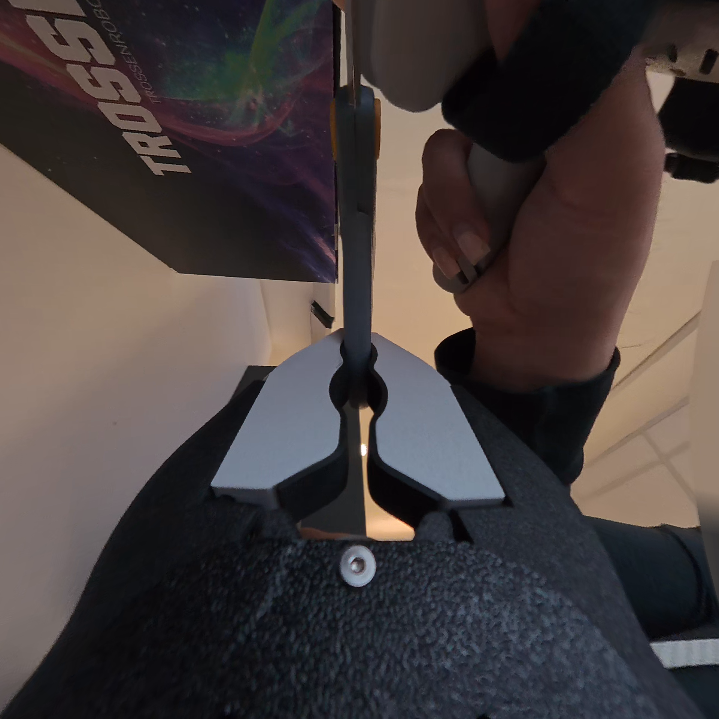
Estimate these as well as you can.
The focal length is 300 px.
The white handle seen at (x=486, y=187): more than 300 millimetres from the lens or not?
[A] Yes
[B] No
B
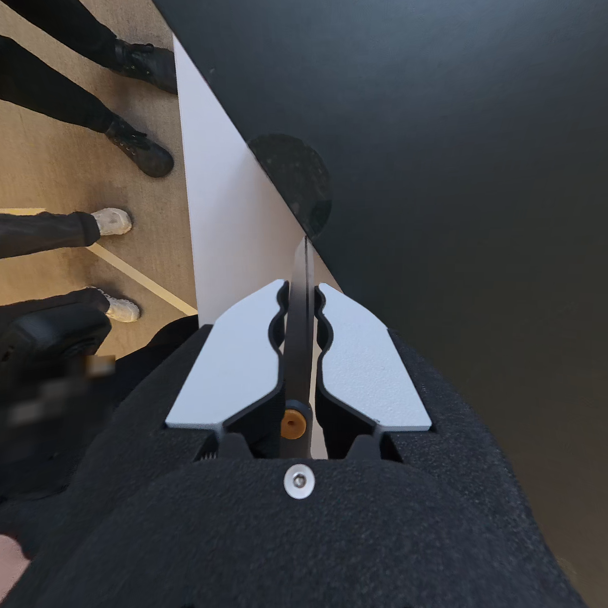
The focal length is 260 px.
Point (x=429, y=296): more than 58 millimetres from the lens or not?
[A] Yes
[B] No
A
